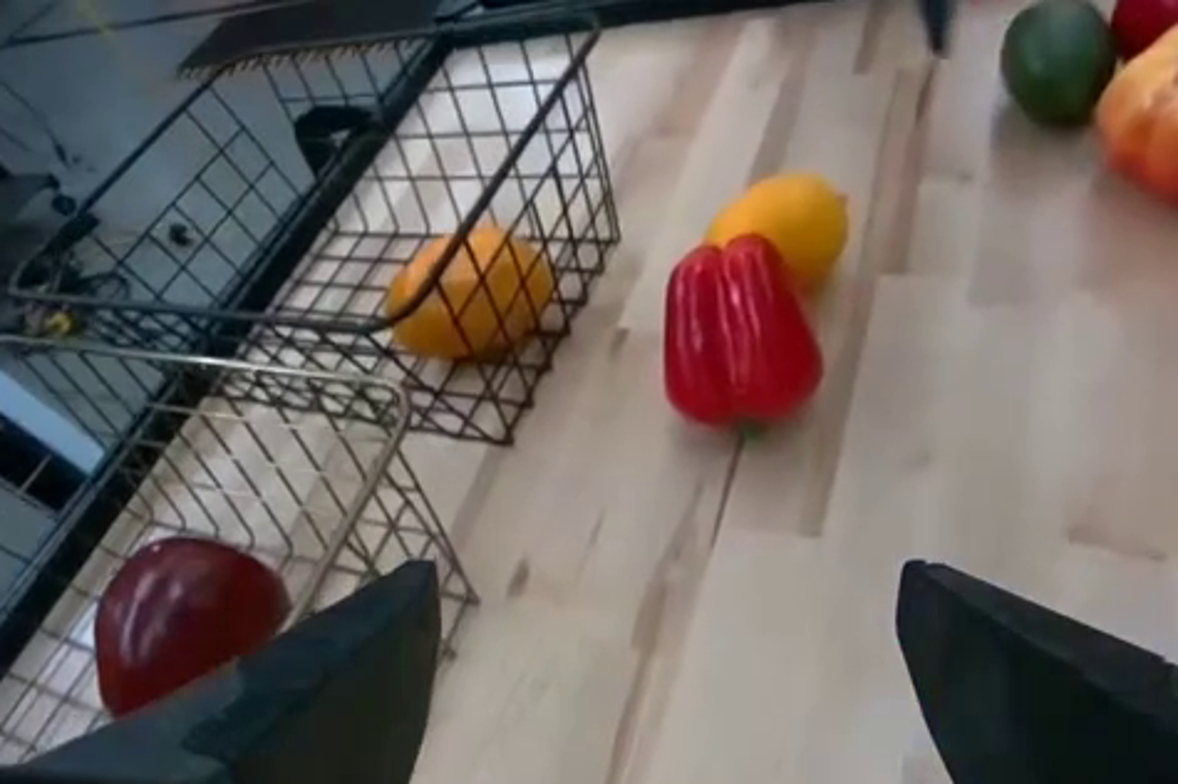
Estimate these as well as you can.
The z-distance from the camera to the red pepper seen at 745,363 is 13 in.
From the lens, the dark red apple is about 13 in away.
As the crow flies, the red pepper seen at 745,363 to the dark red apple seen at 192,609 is 10 in.
